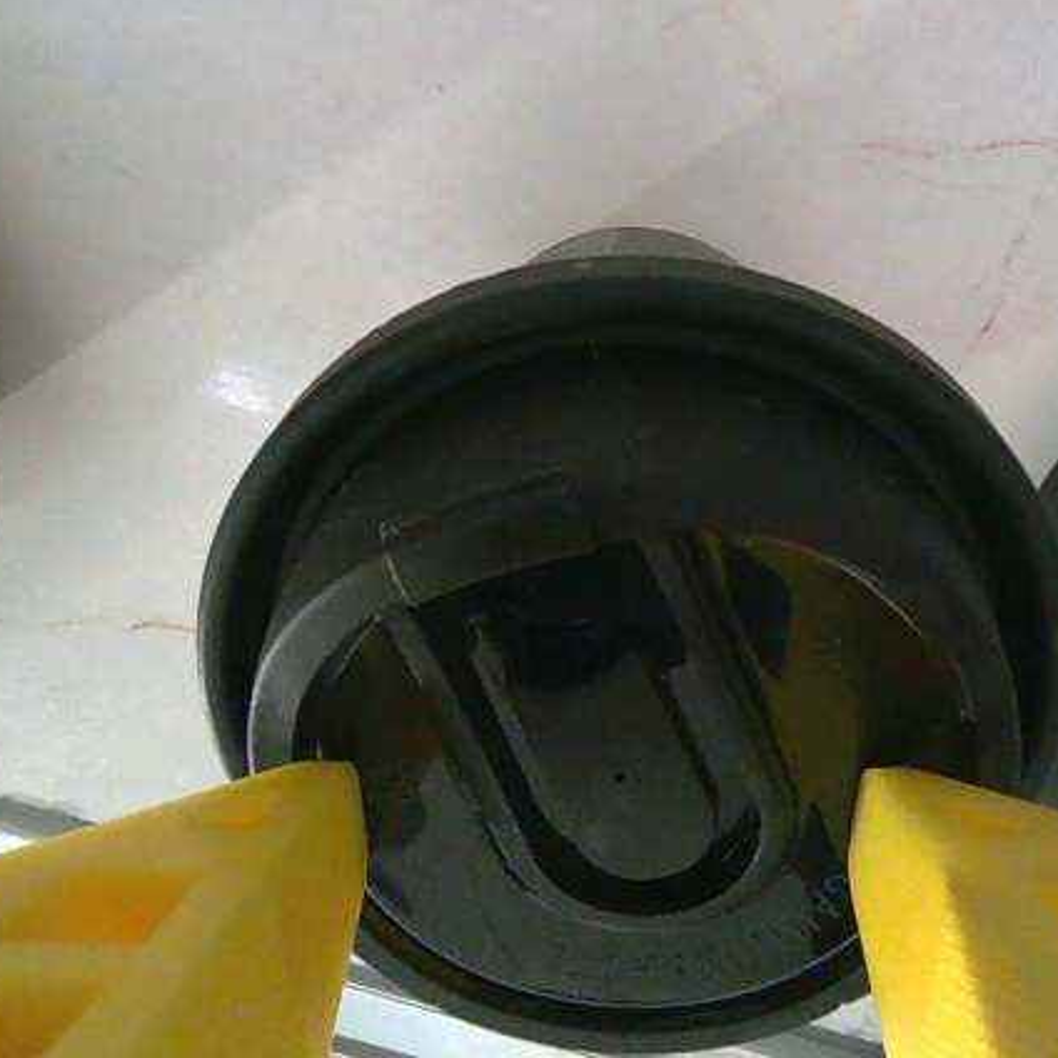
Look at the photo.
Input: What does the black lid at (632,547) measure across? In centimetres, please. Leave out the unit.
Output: 6.4
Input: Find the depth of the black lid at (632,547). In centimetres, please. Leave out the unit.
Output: 7.9
